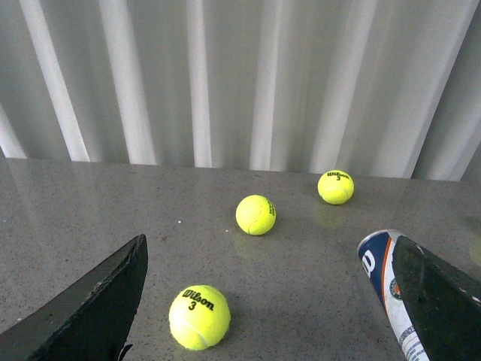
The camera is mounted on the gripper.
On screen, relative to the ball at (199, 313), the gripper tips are higher.
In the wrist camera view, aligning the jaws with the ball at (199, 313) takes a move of 0.051 meters left and 0.204 meters down.
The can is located 0.318 meters from the end effector's fingertips.
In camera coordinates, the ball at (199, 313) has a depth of 0.313 meters.
